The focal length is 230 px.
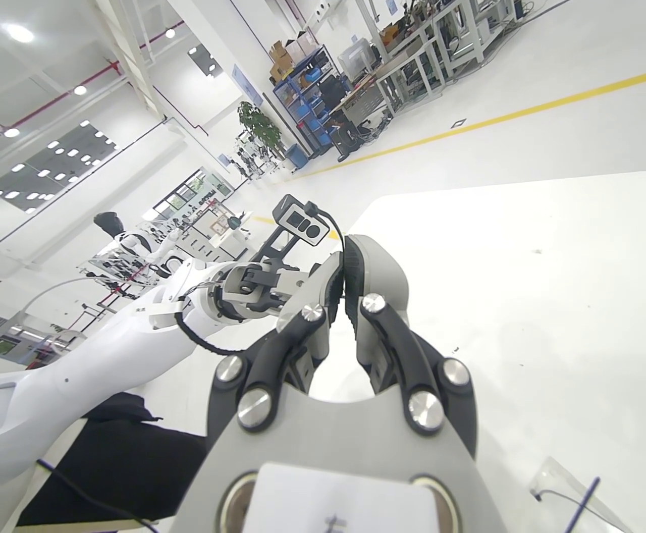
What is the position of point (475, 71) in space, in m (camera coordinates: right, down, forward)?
(1.752, -2.338, 2.959)

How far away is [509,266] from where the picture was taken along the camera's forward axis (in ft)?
1.209

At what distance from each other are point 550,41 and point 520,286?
3484 mm

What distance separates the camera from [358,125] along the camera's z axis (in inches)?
153.40

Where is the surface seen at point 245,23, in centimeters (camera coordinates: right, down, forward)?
(-179.2, -417.4, 415.9)

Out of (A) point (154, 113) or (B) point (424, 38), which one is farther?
(A) point (154, 113)

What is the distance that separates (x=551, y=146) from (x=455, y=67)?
2.787m

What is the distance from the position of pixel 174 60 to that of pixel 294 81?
328.4cm

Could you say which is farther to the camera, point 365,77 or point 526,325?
point 365,77

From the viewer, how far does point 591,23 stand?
204.9 centimetres

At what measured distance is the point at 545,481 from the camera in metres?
0.213

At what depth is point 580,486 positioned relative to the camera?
0.655 ft

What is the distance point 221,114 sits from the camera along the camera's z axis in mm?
5722

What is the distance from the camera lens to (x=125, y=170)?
16.088 feet

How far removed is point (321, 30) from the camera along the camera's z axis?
14.708 feet

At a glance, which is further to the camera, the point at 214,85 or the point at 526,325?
the point at 214,85

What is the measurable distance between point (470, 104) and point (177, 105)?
6.427 m
